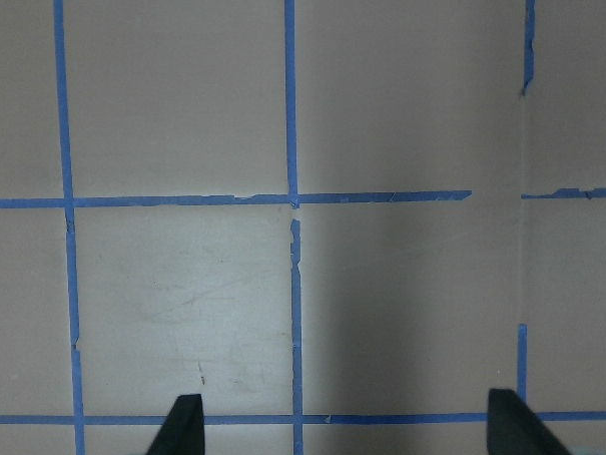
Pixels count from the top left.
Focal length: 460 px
range to the surface at 530,379: 49.6 centimeters
the surface at 227,30 range from camera: 48.2 centimeters
the surface at 77,190 distance to camera: 49.6 centimeters
distance from camera to the surface at 605,108: 47.7 centimeters
the surface at 203,260 z distance from camera: 49.7 centimeters
